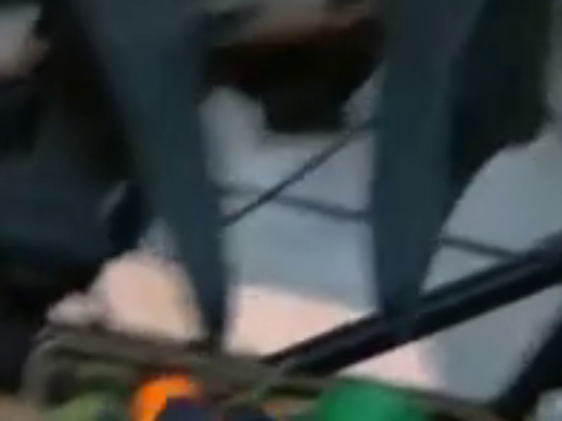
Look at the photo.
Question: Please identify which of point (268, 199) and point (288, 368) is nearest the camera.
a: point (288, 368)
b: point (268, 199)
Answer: a

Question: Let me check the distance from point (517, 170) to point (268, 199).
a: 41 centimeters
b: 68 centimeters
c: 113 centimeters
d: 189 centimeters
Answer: c

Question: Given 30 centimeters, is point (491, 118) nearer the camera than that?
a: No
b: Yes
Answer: b

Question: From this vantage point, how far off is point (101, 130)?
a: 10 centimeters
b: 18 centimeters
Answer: b

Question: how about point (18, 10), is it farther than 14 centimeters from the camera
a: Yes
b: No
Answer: a

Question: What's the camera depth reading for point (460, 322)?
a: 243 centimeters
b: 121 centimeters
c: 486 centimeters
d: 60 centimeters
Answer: d

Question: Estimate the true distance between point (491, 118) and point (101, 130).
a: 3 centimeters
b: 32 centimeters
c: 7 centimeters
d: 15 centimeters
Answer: c

